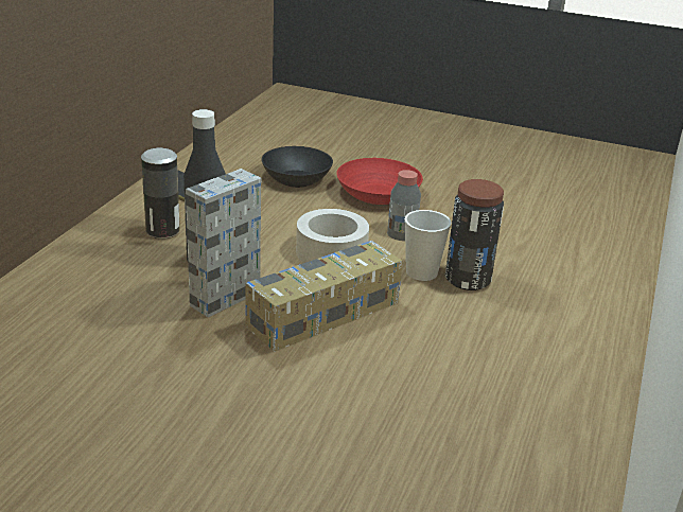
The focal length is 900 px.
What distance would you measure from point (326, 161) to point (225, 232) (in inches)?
18.75

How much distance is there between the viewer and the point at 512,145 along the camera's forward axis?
5.944 ft

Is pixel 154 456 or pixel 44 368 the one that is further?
pixel 44 368

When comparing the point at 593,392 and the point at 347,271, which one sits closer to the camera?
the point at 593,392

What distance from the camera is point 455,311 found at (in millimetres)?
1273

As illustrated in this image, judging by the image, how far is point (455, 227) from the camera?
50.68 inches

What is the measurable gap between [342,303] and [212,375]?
0.203 meters

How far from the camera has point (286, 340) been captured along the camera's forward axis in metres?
1.171

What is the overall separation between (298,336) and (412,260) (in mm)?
238

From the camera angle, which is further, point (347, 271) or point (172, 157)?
point (172, 157)

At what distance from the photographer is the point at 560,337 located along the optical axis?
1.230 m

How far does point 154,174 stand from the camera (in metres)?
1.346

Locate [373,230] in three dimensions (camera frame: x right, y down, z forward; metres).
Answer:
(0.052, -0.041, 1.468)

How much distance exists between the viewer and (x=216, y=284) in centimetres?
121.2

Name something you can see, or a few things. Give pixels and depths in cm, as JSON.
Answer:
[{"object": "bottle", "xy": [403, 202], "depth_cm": 141.0}, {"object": "box", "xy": [321, 294], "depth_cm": 117.4}, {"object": "can", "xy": [160, 193], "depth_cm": 136.2}, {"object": "bowl", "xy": [372, 178], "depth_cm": 161.8}]

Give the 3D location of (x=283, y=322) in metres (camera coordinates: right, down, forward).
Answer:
(-0.074, 0.085, 1.153)

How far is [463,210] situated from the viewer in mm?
1263

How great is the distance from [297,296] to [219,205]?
0.506 ft
